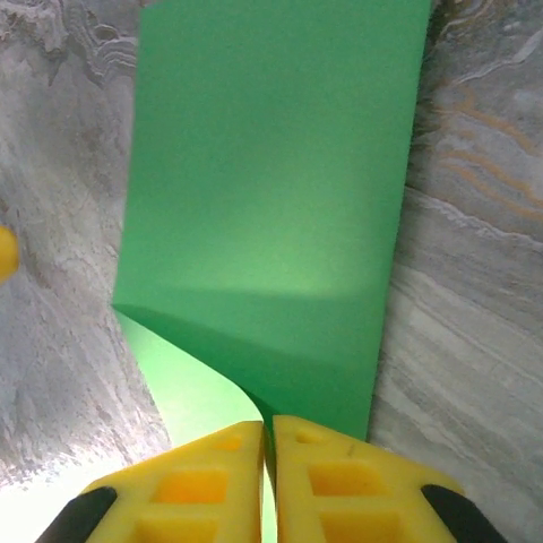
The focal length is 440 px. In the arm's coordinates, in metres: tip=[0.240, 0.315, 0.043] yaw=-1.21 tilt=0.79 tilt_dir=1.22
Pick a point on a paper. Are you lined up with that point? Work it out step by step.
Paper: pixel (274, 121)
Where the gripper would land if lowered vertically: (324, 414)
Offset right in the picture ≈ -0.012 m
Offset up in the picture ≈ 0.077 m
Picture right, in the arm's axes = (cos(yaw), sin(yaw)) = (cos(-1.21), sin(-1.21)) = (0.353, -0.936)
Picture up, in the arm's axes = (-sin(yaw), cos(yaw)) = (0.936, 0.353)
Move = offset right × picture right + offset up × picture up = -0.012 × (0.353, -0.936) + 0.077 × (0.936, 0.353) = (0.068, 0.038) m
New position = tip + move = (0.240, 0.315) + (0.068, 0.038) = (0.308, 0.353) m
Length of the move = √(0.068² + 0.038²) = 0.078 m
Lined up (within 0.02 m)? 0.078 ≥ 0.02, so no
